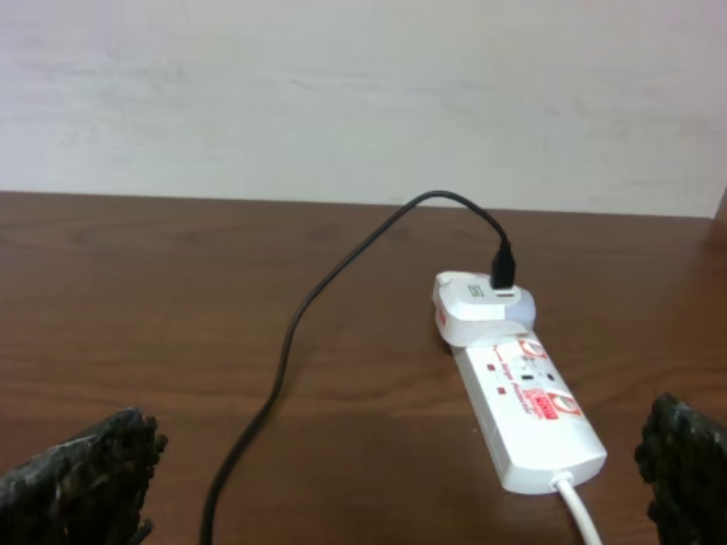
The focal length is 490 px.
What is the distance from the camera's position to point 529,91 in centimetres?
57.1

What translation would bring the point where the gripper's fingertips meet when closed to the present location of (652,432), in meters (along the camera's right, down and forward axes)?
(0.050, -0.004, -0.005)

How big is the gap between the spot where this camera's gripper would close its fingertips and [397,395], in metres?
0.254

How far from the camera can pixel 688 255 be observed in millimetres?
569

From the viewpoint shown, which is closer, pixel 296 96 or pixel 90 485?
pixel 90 485

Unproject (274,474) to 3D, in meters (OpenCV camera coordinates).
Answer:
(-0.050, 0.116, 0.284)

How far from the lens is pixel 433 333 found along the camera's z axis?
40.6cm

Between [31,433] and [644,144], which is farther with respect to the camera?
[644,144]

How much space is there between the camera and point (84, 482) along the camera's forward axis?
0.251 ft

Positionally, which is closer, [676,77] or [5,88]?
[5,88]

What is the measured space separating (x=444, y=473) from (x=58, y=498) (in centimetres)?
25.3

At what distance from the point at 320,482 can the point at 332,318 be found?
158mm

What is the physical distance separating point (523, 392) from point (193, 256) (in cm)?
33.4

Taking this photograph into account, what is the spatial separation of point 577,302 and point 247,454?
0.332m

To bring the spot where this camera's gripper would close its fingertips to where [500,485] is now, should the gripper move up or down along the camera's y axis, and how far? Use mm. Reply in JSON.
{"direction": "down", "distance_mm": 91}

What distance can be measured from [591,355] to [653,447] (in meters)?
0.335

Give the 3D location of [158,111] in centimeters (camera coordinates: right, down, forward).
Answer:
(-22.6, -17.8, 55.0)

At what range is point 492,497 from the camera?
10.93 inches

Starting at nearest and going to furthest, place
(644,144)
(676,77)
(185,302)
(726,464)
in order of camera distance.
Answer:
(726,464), (185,302), (676,77), (644,144)

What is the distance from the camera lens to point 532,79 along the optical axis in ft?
1.852

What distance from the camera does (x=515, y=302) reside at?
349 millimetres

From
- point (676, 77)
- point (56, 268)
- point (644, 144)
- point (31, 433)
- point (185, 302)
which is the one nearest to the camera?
point (31, 433)

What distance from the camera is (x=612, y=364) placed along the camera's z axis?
1.267 ft

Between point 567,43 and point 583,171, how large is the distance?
16.4 centimetres

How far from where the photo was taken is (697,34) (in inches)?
21.78

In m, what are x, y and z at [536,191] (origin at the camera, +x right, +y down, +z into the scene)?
(0.230, -0.107, 0.639)

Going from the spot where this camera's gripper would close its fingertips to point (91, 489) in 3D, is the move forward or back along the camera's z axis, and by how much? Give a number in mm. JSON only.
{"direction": "back", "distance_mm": 17}
